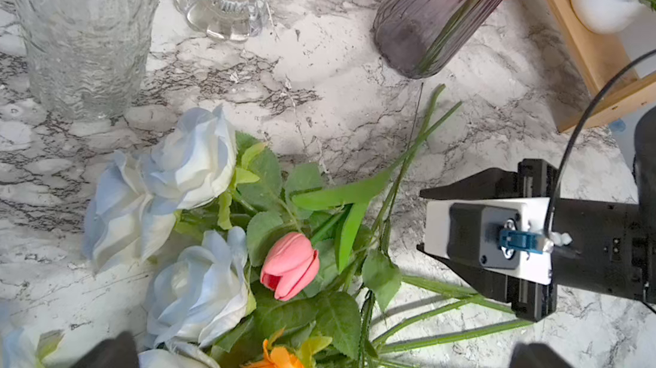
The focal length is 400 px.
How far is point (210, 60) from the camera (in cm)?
37.2
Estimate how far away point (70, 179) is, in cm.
28.4
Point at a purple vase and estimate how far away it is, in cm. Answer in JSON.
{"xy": [430, 17], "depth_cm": 40.3}
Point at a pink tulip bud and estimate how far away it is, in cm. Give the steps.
Location: (289, 268)
Edges: (272, 247), (307, 285)
Apparent size = √((307 − 272)² + (285 − 247)²) = 52 px
True size ≈ 3.2 cm
Depth = focal length × true size ÷ apparent size = 400 × 3.2 ÷ 52 = 24.6 cm
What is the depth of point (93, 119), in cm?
30.0
